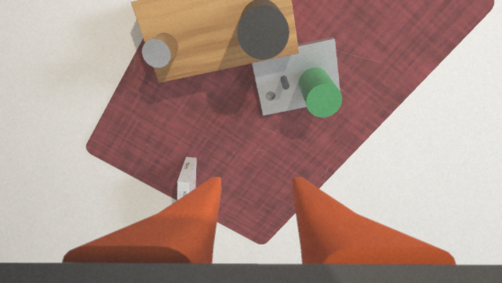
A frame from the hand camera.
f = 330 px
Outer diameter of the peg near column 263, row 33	0.04 metres
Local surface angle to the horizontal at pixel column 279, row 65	0°
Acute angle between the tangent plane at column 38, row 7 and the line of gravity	90°
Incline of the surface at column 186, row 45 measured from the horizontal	0°
